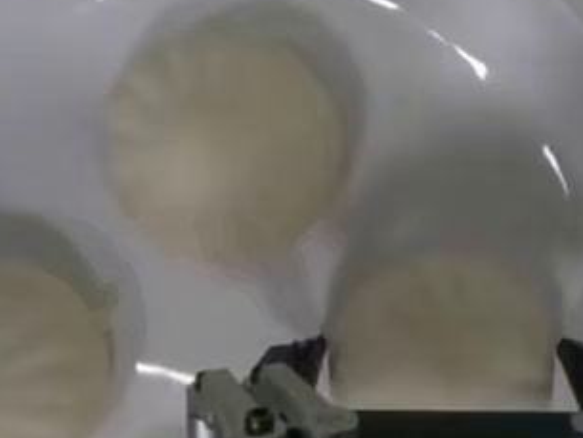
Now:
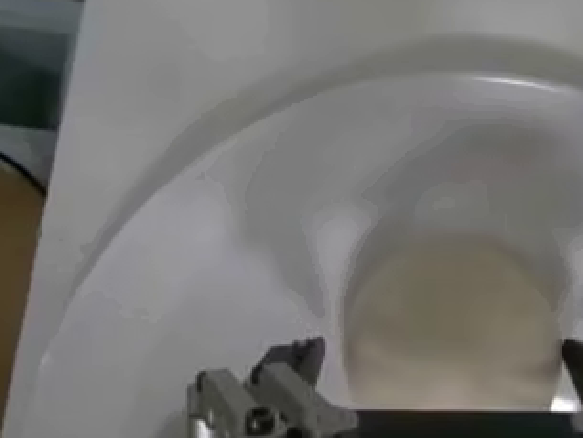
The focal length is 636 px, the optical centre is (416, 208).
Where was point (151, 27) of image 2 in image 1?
out of view
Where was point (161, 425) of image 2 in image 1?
out of view
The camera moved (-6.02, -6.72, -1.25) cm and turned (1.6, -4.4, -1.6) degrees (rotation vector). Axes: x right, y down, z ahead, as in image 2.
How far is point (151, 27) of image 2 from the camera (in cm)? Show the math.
Match in image 1: out of view, so can't triangulate
Depth: about 26.4 cm
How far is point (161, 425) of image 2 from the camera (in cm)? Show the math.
Match in image 1: out of view, so can't triangulate
Depth: about 23.9 cm
